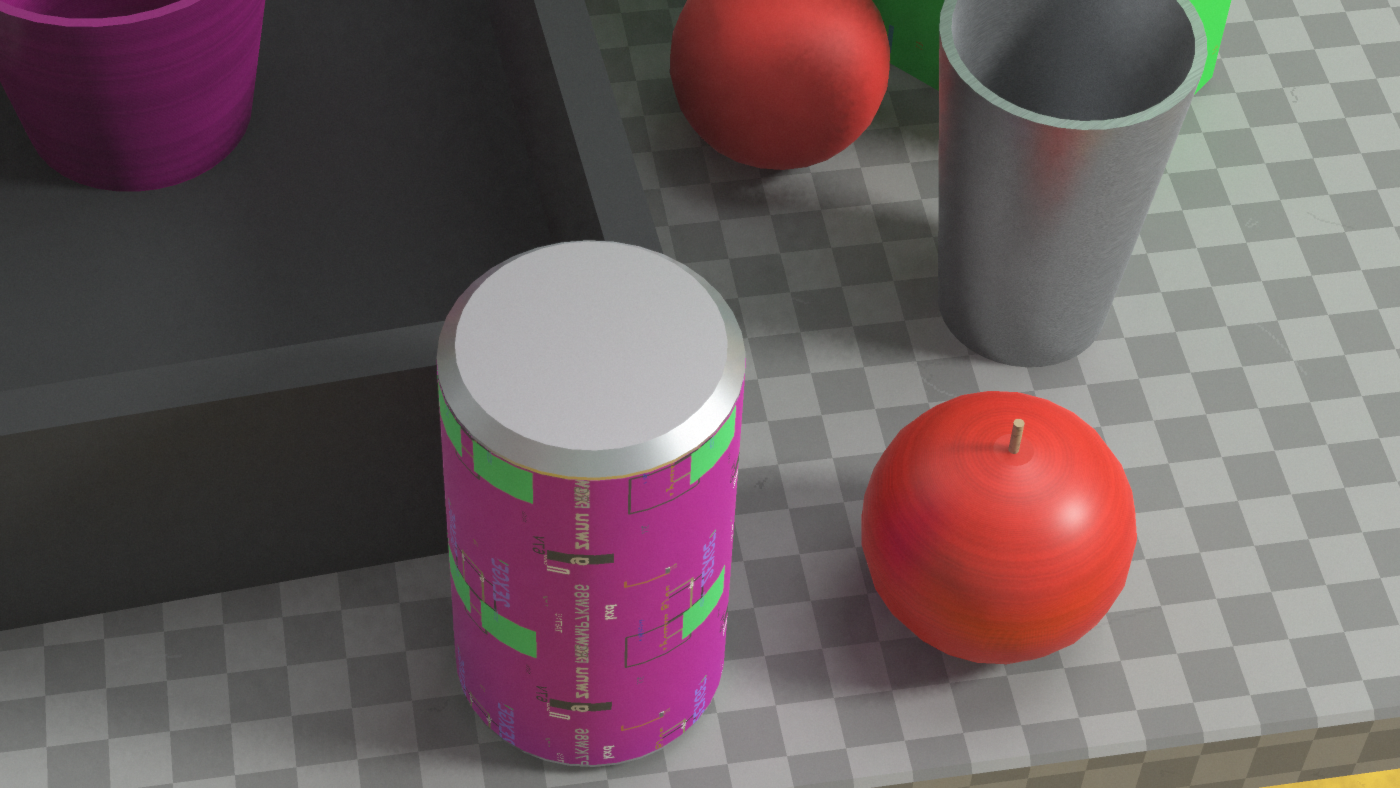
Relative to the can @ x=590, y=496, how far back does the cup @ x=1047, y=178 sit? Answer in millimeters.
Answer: 104mm.
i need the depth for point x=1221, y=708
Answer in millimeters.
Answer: Point x=1221, y=708 sits about 672mm away.
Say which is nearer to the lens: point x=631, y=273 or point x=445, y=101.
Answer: Point x=631, y=273 is closest.
